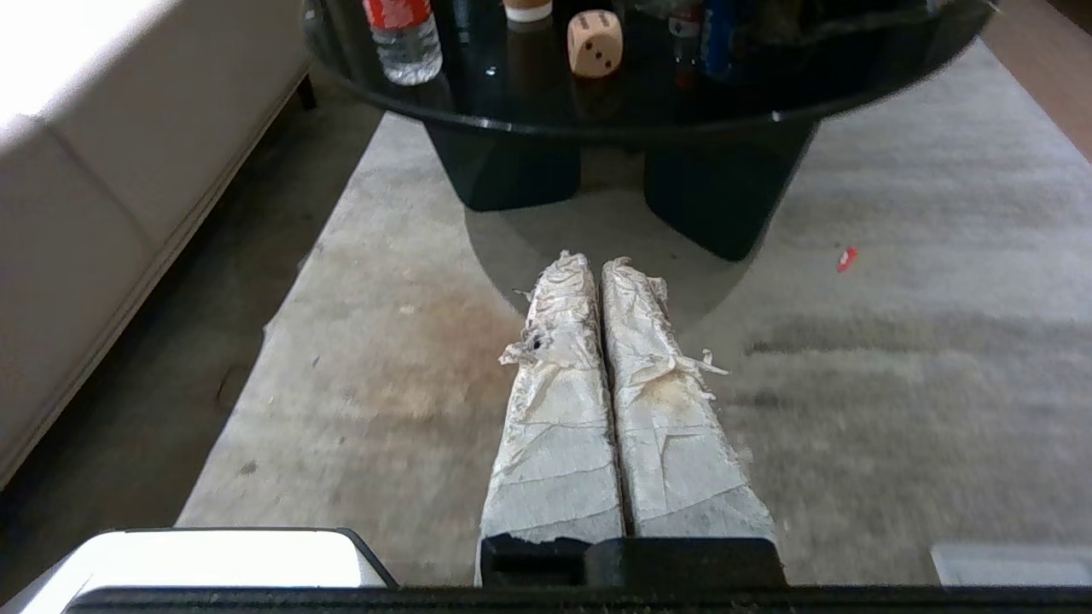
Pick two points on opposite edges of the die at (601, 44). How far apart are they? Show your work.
Real size: about 5.6 cm
Opposite edges: (567, 44), (623, 44)
Apparent size = 623 - 567 = 56 px
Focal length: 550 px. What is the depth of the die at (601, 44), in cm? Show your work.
Depth = focal length * real size / apparent size = 550 * 5.6 / 56 = 55.0 cm
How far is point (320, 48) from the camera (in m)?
0.68
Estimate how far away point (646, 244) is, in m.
1.02
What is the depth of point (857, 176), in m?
1.09
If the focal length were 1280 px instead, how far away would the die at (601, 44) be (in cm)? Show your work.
Depth = focal length * real size / apparent size = 1280 * 5.6 / 56 = 128.0 cm
